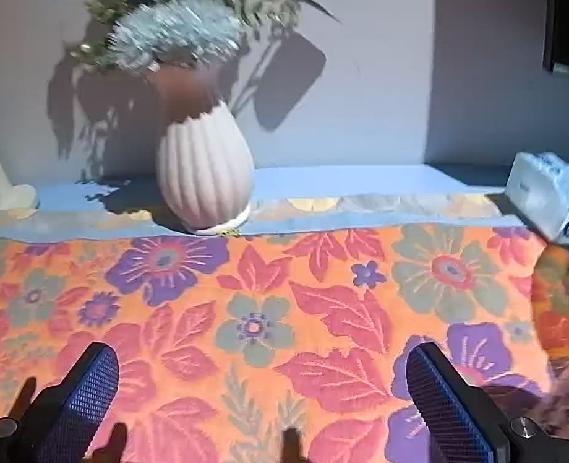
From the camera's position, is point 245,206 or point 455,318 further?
point 245,206

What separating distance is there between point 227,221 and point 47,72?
1.087ft

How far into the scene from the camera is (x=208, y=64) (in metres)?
0.264

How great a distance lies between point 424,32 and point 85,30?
0.394 m

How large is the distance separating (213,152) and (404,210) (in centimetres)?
19.5

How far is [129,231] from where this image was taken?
1.248 feet

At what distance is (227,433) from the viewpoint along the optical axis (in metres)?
0.205

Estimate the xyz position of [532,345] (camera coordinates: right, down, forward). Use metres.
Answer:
(0.180, 0.080, 0.225)

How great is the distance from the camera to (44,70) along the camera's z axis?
402mm

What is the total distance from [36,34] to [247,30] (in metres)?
0.280

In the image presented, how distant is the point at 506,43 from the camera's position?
0.346 m

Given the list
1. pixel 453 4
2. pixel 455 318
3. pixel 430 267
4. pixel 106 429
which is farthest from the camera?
pixel 453 4

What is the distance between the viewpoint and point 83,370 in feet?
0.288

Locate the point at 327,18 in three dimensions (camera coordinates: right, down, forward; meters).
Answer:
(0.048, -0.225, 0.358)

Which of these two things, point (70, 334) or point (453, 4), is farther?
point (453, 4)

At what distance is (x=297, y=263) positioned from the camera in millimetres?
318

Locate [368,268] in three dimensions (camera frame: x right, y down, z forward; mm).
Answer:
(68, 30, 304)

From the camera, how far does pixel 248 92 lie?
16.51 inches

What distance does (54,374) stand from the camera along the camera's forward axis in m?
0.239

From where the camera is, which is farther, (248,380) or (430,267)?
(430,267)

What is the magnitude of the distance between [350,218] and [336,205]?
34mm

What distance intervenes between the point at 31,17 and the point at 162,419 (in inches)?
19.15

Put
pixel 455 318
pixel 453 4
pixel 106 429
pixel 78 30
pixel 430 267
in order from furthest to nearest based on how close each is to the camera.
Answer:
pixel 78 30
pixel 453 4
pixel 430 267
pixel 455 318
pixel 106 429
